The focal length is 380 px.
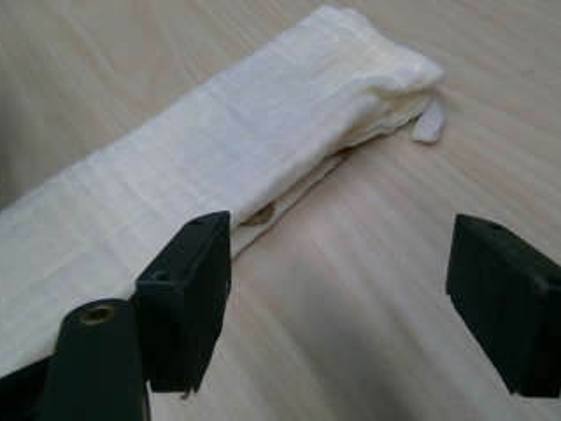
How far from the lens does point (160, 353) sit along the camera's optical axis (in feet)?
0.220

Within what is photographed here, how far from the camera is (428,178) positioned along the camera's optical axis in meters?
0.154

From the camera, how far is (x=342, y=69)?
17.2cm

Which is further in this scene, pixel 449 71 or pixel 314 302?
pixel 449 71

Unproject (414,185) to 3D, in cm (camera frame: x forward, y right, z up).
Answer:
(15.3, 5.5, 1.0)

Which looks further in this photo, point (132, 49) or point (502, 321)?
point (132, 49)

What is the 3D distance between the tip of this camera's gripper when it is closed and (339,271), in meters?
0.033

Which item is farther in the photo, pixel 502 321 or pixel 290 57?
pixel 290 57

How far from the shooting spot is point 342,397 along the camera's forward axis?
0.121 m

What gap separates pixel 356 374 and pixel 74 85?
0.633 feet

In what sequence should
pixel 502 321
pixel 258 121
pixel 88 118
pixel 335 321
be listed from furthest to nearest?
pixel 88 118 > pixel 258 121 > pixel 335 321 > pixel 502 321

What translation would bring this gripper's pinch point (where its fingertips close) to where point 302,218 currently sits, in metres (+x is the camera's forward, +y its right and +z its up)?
(0.040, -0.007, 0.003)

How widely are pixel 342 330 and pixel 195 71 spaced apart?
0.146 metres

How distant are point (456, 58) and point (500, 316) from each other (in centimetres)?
15.4

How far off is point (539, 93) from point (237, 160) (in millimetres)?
141

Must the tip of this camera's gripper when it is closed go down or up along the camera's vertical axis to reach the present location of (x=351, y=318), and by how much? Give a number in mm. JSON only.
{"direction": "down", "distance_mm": 31}

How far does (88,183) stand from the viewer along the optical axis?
0.544 ft

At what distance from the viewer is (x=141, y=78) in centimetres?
19.9

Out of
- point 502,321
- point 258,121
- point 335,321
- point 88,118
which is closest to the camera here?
point 502,321

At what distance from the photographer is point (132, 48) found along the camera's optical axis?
0.690 ft

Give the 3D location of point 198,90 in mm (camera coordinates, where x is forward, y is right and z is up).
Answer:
(180, -38, 56)

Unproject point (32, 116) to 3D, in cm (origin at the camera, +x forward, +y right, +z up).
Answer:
(19.4, -12.2, 4.6)

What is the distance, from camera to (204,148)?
0.164m

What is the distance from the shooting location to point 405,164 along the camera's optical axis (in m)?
0.158

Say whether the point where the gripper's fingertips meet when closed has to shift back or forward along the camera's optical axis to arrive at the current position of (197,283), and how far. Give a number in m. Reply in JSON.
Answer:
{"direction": "back", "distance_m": 0.040}

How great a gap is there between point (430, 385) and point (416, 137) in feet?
0.324
